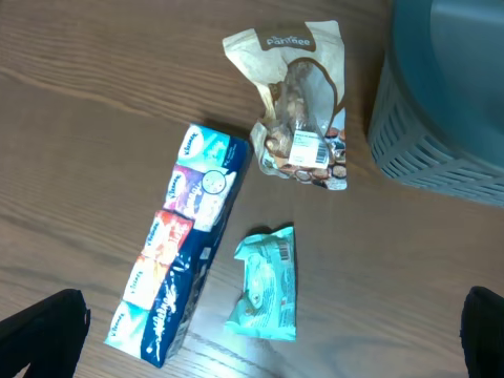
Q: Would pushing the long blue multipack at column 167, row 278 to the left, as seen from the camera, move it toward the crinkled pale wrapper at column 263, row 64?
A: No.
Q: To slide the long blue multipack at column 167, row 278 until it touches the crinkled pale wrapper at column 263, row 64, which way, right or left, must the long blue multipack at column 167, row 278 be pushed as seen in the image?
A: Right.
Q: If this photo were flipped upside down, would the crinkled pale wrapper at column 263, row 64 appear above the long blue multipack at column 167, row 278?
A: No.
